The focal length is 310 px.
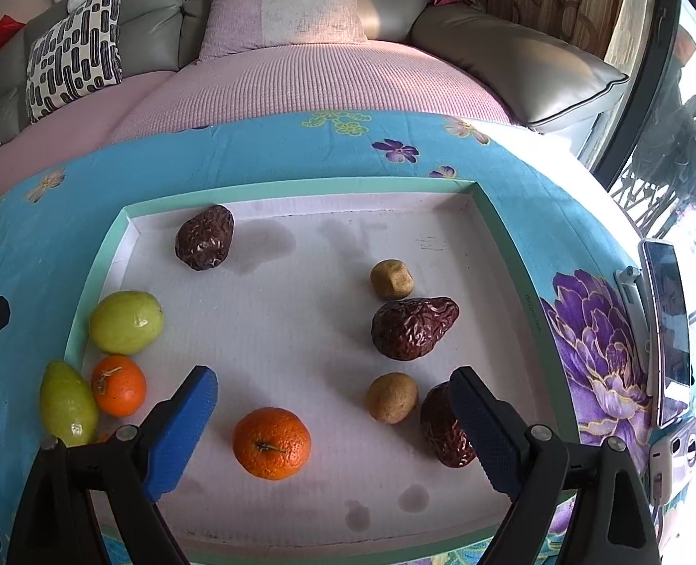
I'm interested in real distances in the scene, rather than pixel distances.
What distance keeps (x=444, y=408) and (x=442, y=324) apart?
0.048 meters

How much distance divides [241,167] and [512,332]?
0.269 m

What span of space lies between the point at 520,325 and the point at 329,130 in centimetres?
27.0

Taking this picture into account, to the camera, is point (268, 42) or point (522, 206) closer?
point (522, 206)

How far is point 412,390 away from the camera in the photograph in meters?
0.139

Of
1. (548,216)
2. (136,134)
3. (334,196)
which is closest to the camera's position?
(334,196)

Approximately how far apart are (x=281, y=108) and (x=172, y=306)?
32.6cm

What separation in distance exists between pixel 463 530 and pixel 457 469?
3.8 cm

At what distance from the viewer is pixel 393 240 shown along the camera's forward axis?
0.218 metres

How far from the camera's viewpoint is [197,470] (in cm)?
12.5

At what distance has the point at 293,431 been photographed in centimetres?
12.0

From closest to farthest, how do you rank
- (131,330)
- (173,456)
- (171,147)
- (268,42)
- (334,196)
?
(173,456) → (131,330) → (334,196) → (171,147) → (268,42)

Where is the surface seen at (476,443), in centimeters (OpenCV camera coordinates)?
(4.2, 5.2, 8.3)

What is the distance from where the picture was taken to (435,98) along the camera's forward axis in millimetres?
408

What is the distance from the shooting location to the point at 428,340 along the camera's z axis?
0.151m

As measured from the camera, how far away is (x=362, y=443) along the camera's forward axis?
0.142 meters

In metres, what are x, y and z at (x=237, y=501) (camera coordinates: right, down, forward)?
(-0.055, 0.113, 0.119)

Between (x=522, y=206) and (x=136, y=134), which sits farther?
(x=136, y=134)

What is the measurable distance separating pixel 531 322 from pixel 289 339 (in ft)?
0.492

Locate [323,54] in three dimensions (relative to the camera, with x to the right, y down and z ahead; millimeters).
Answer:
(-40, -438, 465)

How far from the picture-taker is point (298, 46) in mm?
517

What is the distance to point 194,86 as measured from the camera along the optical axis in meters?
0.406

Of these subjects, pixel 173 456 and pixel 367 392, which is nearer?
pixel 173 456
